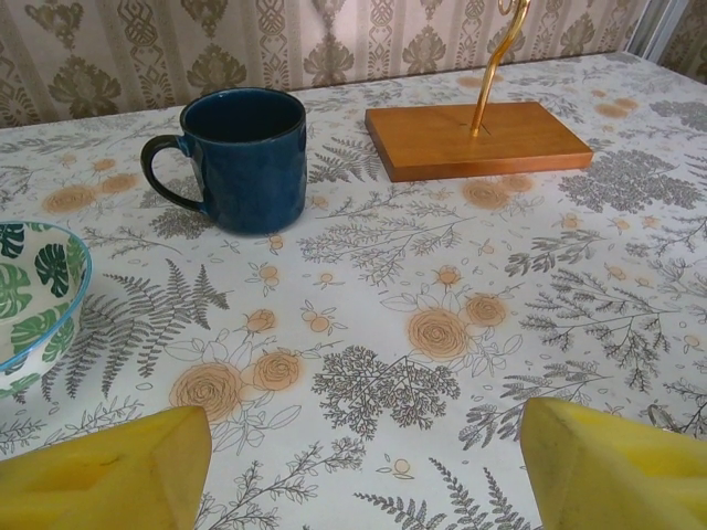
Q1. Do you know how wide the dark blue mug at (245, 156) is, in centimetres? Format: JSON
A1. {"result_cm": 11.4}

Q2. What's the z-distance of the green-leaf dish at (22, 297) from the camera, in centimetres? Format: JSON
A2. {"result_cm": 27.0}

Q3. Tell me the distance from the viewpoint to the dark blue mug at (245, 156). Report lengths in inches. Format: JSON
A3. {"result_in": 11.1}

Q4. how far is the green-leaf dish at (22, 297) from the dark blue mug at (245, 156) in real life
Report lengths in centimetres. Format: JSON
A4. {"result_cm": 16.7}

